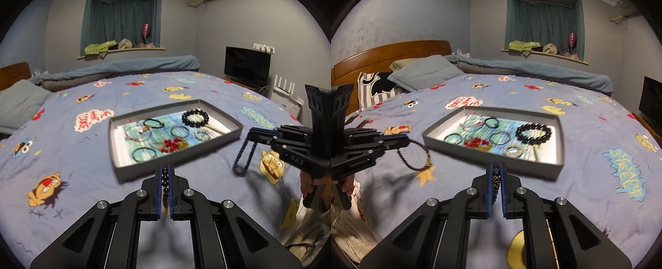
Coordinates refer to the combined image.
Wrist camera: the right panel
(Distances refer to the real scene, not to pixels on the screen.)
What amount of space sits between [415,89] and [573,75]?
1.299 meters

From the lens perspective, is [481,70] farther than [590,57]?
No

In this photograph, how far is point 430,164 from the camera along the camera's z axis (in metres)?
0.222

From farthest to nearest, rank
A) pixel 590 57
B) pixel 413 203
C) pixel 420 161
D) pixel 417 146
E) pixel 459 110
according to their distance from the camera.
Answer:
1. pixel 590 57
2. pixel 459 110
3. pixel 417 146
4. pixel 420 161
5. pixel 413 203

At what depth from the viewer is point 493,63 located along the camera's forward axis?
3.749 feet

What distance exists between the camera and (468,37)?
191.2 centimetres

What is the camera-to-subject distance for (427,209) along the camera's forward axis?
0.058m

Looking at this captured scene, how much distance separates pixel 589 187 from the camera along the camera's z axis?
6.15 inches

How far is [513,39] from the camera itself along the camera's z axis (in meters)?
1.911

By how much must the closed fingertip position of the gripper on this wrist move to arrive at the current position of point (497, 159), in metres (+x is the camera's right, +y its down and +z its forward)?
(0.004, 0.001, 0.070)

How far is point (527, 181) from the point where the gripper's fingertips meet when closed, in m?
0.081

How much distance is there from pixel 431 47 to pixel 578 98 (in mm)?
1716

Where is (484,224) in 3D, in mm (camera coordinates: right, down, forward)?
(-13, 114, 133)

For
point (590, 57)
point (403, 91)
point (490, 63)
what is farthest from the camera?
point (590, 57)

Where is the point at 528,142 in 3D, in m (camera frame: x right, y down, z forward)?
(0.073, 0.015, 0.268)

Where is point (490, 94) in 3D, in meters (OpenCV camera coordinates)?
(-0.019, -0.202, 0.603)

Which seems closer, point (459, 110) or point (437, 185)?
point (437, 185)

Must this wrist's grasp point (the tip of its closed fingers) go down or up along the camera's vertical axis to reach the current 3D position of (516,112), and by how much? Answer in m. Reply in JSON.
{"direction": "up", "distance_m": 0.102}

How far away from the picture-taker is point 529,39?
2.131 m

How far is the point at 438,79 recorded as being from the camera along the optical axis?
883mm

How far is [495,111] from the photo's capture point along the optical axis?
0.371 m

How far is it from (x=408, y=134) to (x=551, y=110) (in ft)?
1.600

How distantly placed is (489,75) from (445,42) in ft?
3.706

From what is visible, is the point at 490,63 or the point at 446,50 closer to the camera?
the point at 490,63

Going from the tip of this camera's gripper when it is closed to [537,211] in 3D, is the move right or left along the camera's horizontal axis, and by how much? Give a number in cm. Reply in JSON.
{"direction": "right", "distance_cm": 2.3}

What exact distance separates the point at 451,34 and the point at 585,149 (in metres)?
2.279

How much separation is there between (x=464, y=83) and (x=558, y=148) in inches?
31.05
